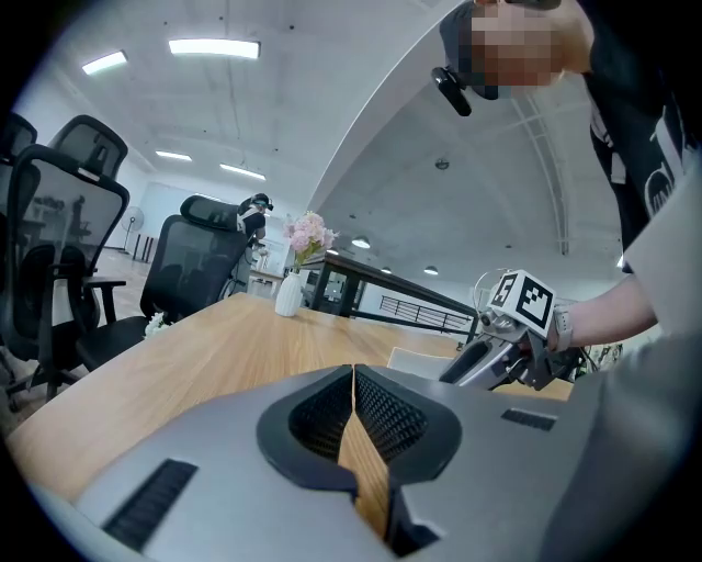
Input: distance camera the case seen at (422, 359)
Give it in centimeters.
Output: The camera is 26.6 centimeters from the case seen at (422, 359).
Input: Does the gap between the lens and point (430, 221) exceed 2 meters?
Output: Yes.
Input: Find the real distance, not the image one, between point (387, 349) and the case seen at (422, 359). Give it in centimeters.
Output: I get 17.0 centimeters.
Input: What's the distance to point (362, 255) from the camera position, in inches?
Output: Estimated at 270.6 inches.
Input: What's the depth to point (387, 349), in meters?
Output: It's roughly 0.427 meters from the lens.
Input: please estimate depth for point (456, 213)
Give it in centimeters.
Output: Approximately 339.2 centimeters.
